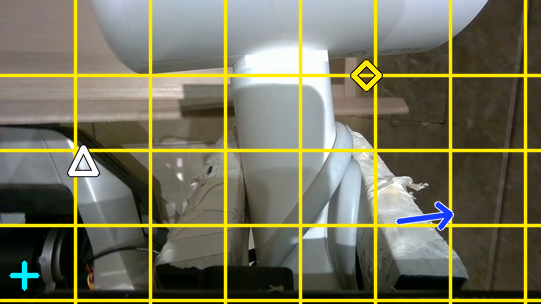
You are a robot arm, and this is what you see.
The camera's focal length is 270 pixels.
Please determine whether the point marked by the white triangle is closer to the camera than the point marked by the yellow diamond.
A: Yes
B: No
A
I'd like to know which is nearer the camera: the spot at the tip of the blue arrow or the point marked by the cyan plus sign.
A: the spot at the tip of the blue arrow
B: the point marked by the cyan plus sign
A
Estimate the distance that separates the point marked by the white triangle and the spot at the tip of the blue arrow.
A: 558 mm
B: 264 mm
A
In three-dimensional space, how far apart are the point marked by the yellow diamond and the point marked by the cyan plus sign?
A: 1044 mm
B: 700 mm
B
